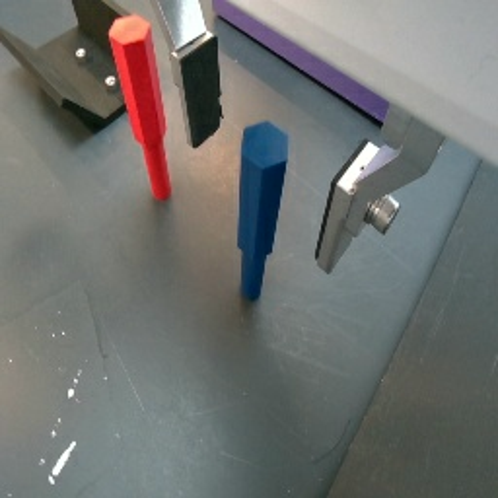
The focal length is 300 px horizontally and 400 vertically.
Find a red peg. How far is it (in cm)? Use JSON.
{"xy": [131, 37], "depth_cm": 16.1}
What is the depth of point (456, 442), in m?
0.14
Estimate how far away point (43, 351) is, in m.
0.19
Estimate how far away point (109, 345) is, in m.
0.19
